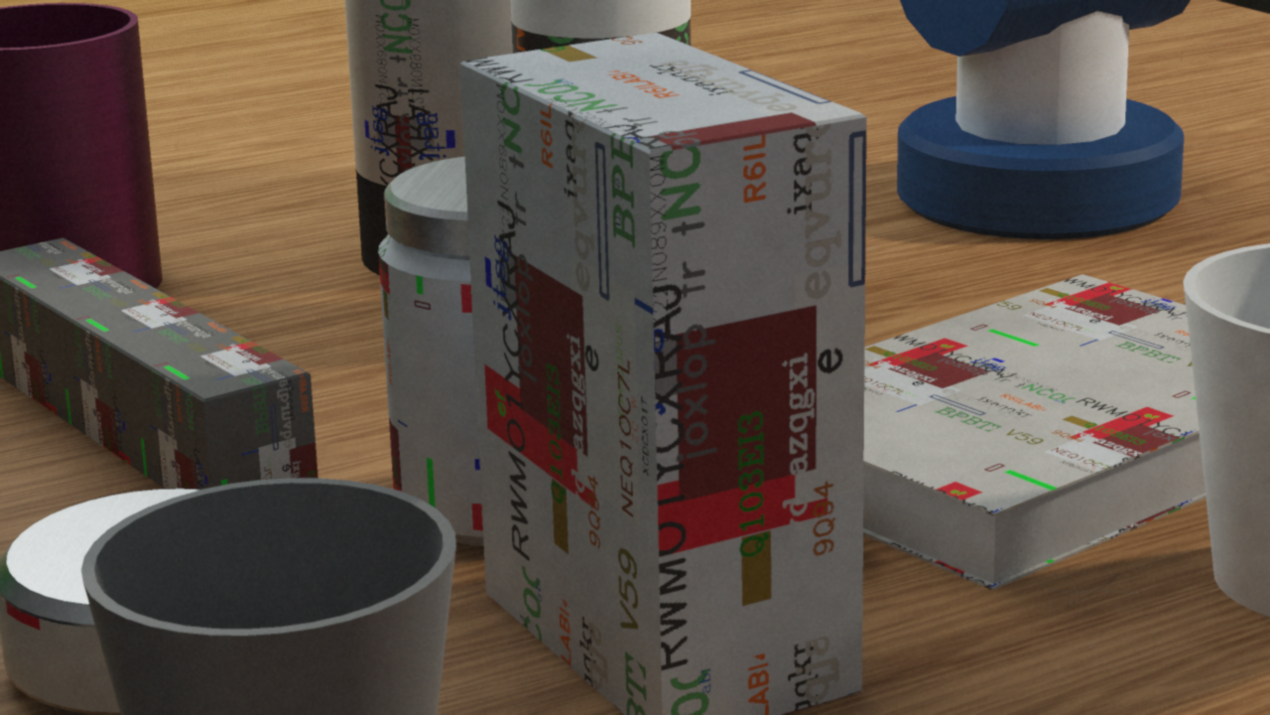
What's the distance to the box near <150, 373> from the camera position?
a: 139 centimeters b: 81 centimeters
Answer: b
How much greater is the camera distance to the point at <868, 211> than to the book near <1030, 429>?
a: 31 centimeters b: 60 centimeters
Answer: a
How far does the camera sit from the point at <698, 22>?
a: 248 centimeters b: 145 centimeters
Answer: b
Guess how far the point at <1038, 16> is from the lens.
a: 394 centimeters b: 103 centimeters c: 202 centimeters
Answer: b
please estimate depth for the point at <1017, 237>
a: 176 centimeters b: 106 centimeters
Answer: b
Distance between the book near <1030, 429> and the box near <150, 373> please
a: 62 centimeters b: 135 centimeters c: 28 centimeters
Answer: c
